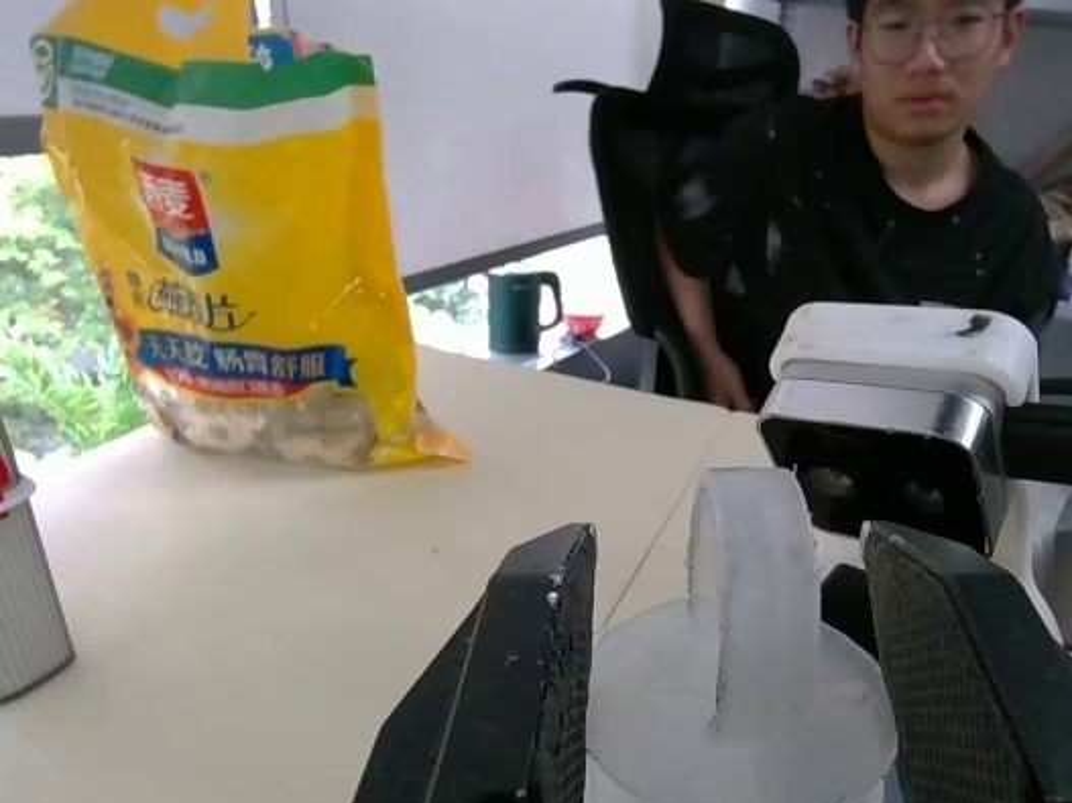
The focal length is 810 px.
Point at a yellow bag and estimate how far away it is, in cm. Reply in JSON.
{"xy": [224, 177], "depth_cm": 42.2}
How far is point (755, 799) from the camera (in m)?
0.094
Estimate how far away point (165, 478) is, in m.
0.510
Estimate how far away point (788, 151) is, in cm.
95.0
